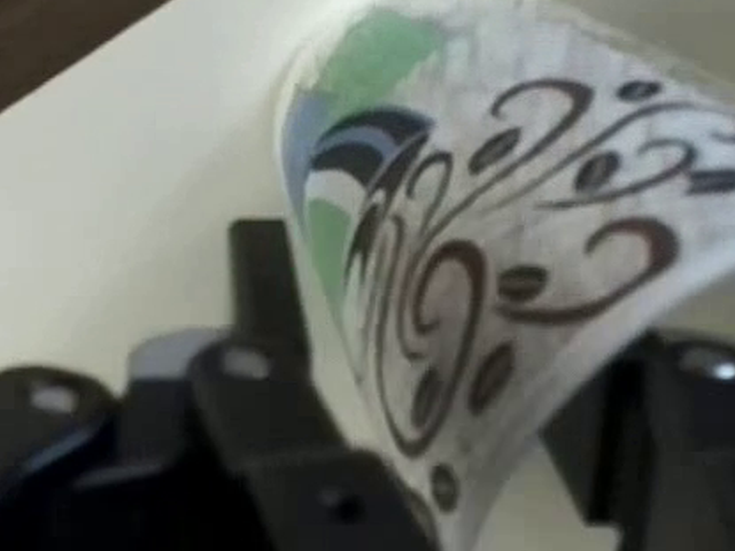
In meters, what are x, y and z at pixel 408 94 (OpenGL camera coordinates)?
(0.006, 0.028, -0.202)

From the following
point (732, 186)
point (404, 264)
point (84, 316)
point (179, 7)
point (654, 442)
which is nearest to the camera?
point (654, 442)

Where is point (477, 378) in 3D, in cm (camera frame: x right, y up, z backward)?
(1.3, -1.2, -16.3)

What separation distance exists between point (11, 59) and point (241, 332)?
0.110 m

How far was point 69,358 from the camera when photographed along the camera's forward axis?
0.263 meters

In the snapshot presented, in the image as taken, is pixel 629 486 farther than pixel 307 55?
No

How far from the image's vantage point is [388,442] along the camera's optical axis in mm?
183

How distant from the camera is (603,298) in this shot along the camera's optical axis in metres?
0.151

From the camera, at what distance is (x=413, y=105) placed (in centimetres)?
19.9

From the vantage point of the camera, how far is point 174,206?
0.810ft

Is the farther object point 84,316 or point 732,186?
point 84,316

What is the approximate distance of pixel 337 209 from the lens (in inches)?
7.94

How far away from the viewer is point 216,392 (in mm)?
123

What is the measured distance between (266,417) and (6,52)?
0.415ft

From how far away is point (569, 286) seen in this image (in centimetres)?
15.4

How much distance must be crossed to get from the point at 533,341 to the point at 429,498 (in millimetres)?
27

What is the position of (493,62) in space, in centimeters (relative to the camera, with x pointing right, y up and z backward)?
(1.8, 3.2, -19.8)

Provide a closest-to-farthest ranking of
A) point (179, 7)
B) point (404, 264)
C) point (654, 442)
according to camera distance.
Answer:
1. point (654, 442)
2. point (404, 264)
3. point (179, 7)

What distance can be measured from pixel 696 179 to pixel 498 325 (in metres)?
0.029

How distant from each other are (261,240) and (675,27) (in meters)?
0.149

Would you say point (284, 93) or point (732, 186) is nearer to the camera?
point (732, 186)

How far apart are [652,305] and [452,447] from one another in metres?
0.033

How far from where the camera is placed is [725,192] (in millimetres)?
156
